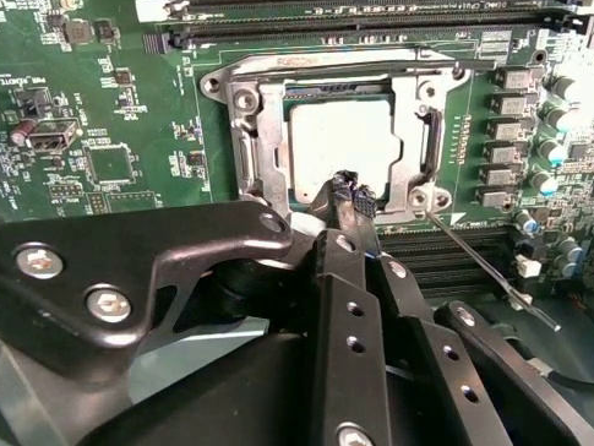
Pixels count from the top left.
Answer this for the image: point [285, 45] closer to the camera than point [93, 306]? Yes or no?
No
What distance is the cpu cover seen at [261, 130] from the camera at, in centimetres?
18.7 cm
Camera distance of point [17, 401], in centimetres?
7.0 cm
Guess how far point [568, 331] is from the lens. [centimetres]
23.2 cm
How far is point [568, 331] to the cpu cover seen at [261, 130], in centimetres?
17.7 cm
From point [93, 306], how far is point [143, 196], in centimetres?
14.2 cm
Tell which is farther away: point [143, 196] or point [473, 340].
Point [143, 196]
